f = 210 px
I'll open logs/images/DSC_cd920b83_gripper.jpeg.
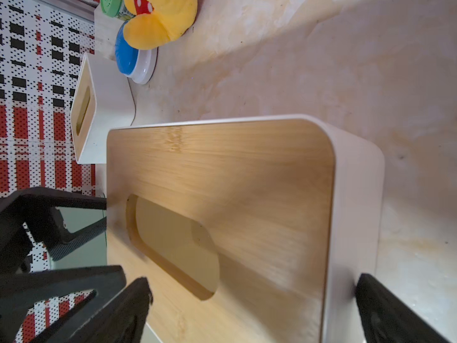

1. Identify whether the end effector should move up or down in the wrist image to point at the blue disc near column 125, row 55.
Up.
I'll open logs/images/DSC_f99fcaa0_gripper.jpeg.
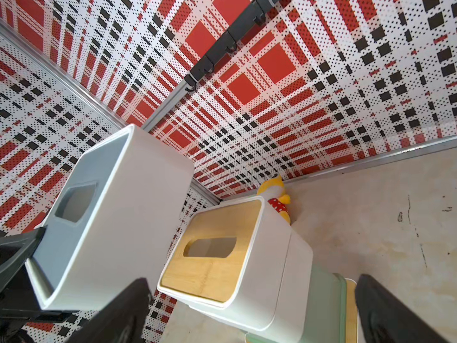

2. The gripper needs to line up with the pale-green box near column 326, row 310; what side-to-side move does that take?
Right by 10.9 cm.
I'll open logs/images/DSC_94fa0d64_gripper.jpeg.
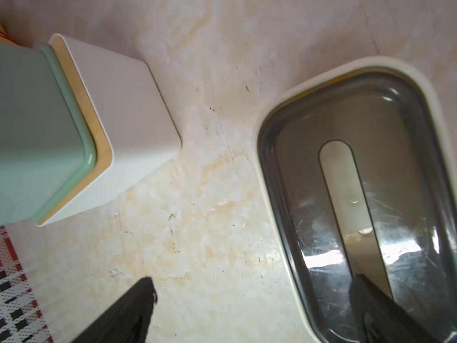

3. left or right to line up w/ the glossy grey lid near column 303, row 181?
Right.
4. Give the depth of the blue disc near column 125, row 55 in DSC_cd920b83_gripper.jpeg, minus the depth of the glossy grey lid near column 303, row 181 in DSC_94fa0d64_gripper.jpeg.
16.7 cm.
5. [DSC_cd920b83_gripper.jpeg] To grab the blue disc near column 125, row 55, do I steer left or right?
Left.
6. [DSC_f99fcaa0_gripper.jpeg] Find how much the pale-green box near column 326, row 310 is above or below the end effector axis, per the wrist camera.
Down by 20.9 cm.
